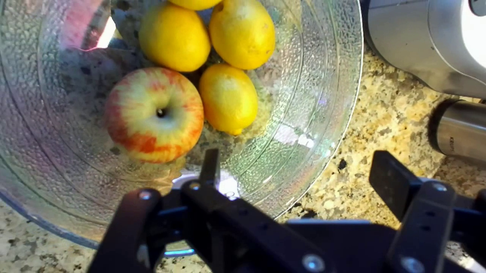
distance from the red-yellow apple at column 155, row 115 to the lemon at column 228, row 99 is roughly 66mm
To fit around the red-yellow apple, the fingers should spread 78mm.
The camera sees the red-yellow apple at a depth of 226mm.
From the look of it, the lemon is 252mm from the camera.
